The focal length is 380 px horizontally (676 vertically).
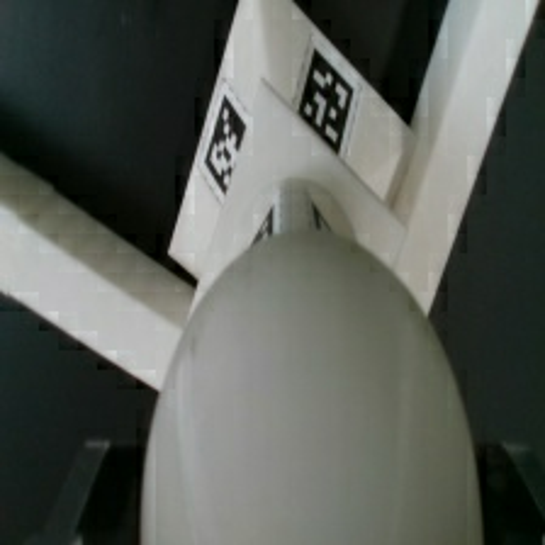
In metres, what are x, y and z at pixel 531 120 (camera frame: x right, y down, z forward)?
(0.124, -0.040, 0.187)

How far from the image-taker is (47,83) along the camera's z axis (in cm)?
17.7

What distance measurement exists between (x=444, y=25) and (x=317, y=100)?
0.211ft

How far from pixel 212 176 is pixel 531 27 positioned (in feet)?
0.50

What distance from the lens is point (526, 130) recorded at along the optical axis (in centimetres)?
18.8

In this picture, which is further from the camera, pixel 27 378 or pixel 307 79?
pixel 27 378

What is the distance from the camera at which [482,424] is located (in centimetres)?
21.8

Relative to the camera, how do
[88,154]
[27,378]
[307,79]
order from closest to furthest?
[307,79] < [88,154] < [27,378]

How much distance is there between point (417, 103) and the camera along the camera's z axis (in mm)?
183

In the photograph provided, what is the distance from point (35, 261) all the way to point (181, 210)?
61 millimetres

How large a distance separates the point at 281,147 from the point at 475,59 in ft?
0.28

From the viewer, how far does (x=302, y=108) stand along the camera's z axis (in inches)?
6.38

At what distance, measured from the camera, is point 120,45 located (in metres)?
0.17

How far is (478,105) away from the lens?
155 millimetres

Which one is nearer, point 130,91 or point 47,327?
point 130,91

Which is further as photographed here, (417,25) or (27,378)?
(27,378)

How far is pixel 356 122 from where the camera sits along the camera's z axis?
166mm

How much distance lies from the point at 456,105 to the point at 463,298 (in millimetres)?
71

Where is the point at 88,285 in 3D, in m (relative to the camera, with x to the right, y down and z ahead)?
(-0.080, 0.004, 0.165)

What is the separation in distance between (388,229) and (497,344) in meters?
0.12

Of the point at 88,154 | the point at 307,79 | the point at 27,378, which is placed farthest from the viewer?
the point at 27,378

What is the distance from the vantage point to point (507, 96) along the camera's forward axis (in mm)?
184

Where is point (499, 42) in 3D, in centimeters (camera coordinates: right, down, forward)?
(8.7, -5.0, 15.1)
